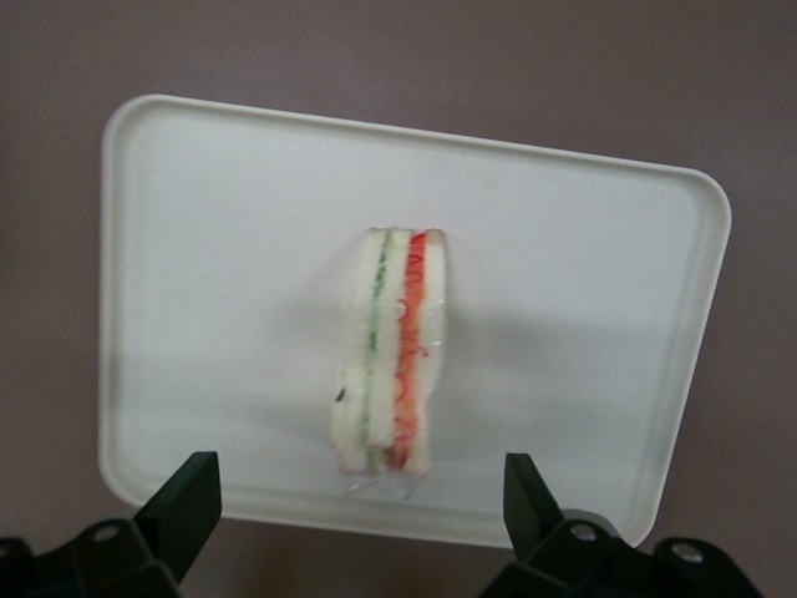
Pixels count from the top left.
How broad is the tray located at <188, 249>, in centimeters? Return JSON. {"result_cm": 27}
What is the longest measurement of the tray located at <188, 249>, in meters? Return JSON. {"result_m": 0.39}
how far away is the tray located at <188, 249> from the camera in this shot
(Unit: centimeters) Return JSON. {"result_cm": 30}
